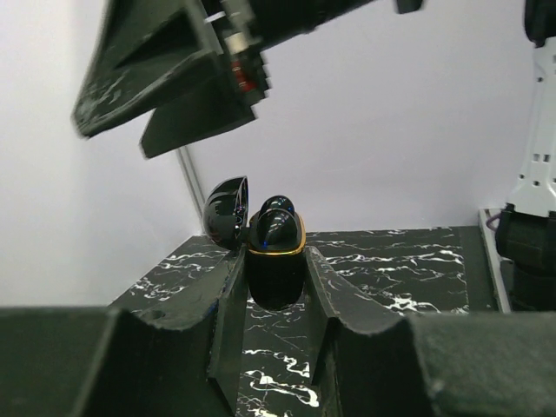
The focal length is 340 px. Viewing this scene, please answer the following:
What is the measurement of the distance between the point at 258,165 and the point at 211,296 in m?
0.82

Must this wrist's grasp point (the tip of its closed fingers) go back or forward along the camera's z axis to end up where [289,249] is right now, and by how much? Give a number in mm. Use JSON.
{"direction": "back", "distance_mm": 28}

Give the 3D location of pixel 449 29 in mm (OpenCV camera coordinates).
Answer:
(317, -340, 624)

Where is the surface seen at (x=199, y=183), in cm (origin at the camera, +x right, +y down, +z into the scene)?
(-23.4, -8.2, 99.5)

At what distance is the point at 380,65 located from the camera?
0.69m

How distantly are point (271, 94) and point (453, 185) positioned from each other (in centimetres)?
45.9

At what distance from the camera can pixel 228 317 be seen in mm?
73

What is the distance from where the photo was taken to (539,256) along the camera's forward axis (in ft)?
1.29

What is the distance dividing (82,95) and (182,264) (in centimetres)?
72.2

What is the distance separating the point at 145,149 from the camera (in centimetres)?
23.8

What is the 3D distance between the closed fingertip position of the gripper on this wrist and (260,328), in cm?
44.5

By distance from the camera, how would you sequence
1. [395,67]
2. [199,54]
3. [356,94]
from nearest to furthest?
[199,54] < [395,67] < [356,94]

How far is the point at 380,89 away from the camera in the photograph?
70.8 cm

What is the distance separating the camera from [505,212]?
415mm

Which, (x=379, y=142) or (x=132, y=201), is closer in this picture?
(x=379, y=142)

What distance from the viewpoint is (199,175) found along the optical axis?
98.1 centimetres

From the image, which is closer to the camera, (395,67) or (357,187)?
(395,67)

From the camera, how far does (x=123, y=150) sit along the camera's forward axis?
0.80 m

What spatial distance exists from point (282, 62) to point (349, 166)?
280 millimetres

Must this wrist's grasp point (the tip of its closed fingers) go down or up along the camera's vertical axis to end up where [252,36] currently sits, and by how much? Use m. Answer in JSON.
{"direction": "up", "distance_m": 0.106}

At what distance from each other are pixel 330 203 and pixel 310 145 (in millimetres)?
156

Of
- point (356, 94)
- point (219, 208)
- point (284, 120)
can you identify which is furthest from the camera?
point (284, 120)

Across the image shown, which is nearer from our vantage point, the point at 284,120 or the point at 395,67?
the point at 395,67

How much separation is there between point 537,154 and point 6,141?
795mm

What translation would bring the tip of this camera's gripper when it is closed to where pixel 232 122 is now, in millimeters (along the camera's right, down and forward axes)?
(-31, -81, 86)

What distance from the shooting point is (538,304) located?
43.5cm

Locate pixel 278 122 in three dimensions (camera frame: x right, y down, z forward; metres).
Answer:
(-0.002, -0.215, 0.821)
